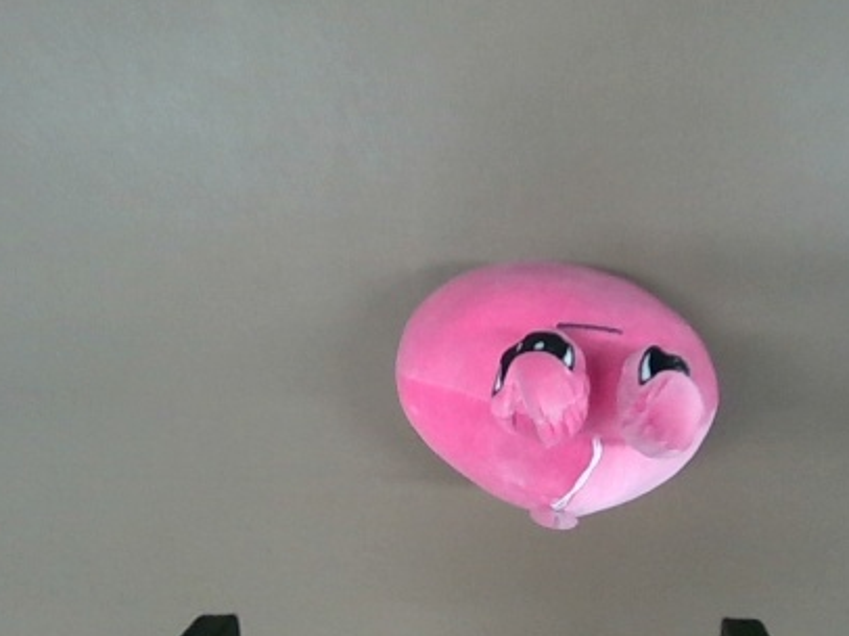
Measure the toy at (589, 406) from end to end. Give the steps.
True size ≈ 17.1 cm
Edge pixels: (428, 299), (680, 467)
Apparent size = √((680 - 428)² + (467 - 299)²) = 303 px
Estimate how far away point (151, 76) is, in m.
0.500
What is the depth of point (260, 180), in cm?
51.7
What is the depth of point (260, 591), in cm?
58.2
